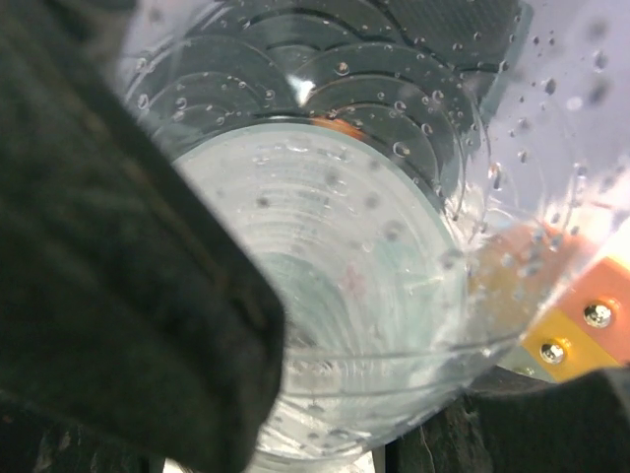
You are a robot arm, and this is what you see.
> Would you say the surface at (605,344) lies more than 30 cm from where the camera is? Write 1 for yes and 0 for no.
1
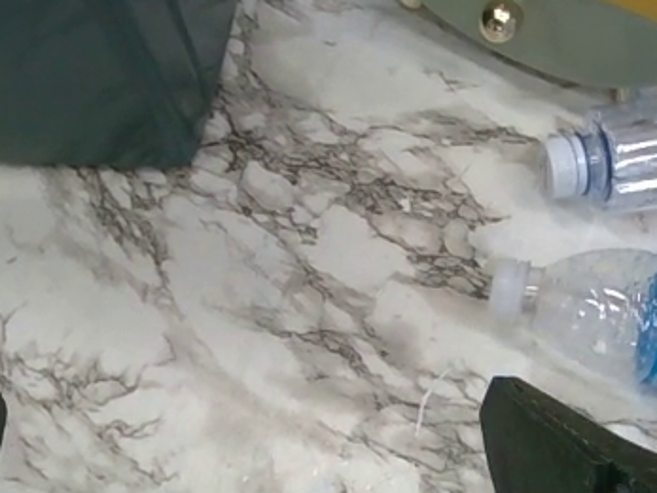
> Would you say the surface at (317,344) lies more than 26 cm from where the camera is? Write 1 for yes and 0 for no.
1
